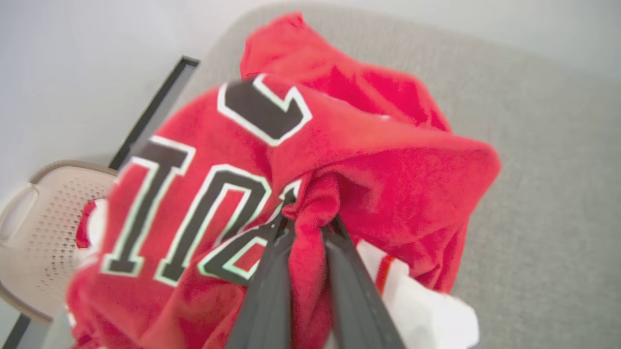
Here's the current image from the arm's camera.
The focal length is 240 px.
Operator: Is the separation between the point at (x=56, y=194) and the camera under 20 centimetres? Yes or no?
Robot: No.
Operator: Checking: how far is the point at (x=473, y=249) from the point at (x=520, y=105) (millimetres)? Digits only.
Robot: 120
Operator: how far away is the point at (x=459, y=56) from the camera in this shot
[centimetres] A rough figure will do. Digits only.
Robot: 20
